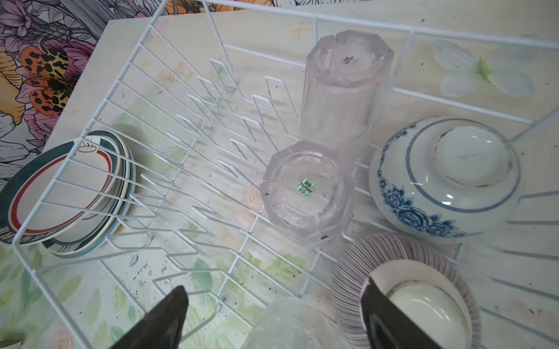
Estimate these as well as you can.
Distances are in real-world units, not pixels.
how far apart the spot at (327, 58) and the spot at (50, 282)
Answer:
52.9 cm
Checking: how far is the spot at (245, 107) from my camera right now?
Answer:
31.6 cm
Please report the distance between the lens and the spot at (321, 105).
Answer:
16.8 cm
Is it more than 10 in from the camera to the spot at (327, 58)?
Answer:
nope
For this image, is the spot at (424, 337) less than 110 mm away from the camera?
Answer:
yep
